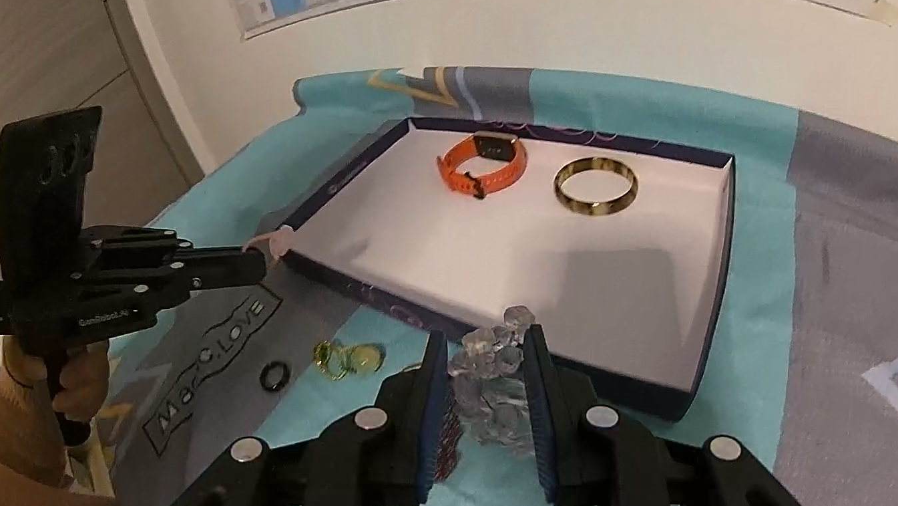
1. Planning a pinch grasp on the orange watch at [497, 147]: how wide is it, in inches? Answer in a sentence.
I'd put it at 2.7 in.
